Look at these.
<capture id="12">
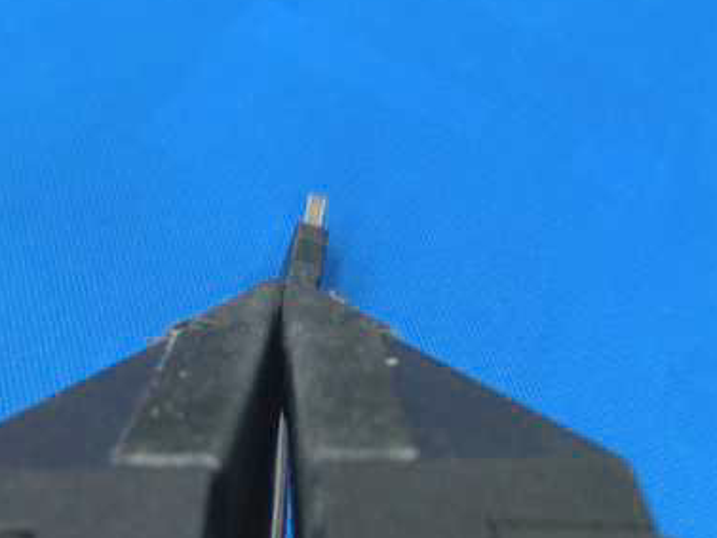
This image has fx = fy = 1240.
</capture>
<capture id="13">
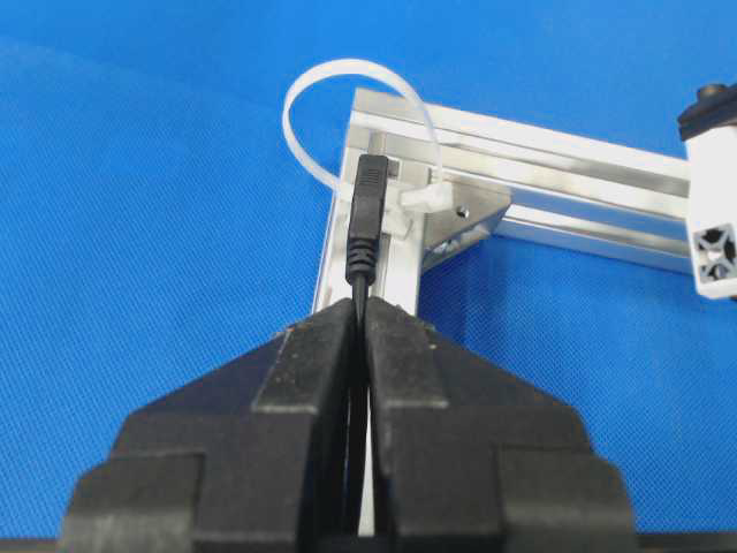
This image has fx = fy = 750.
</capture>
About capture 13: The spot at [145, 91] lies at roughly 10.8 inches from the camera.
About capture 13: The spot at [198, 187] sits 10.2 inches from the camera.
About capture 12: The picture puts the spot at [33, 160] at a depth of 11.1 inches.
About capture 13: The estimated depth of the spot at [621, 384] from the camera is 9.8 inches.
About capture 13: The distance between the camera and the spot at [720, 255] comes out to 5.3 inches.
